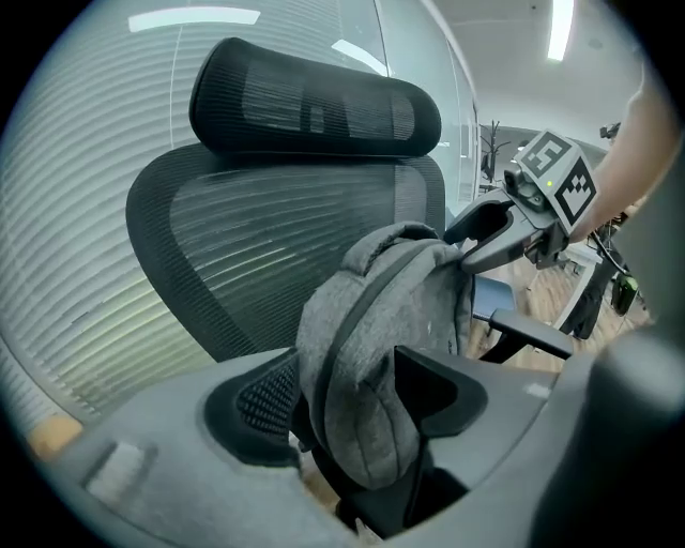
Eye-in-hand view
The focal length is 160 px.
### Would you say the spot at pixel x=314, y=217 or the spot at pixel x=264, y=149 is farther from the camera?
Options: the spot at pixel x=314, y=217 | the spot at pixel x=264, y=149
the spot at pixel x=314, y=217

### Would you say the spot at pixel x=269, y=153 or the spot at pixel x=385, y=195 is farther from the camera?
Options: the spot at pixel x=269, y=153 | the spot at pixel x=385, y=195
the spot at pixel x=385, y=195

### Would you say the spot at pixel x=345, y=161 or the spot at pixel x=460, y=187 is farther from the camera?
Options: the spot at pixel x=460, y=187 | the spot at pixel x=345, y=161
the spot at pixel x=460, y=187

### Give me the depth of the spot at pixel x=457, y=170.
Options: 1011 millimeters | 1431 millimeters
1011 millimeters

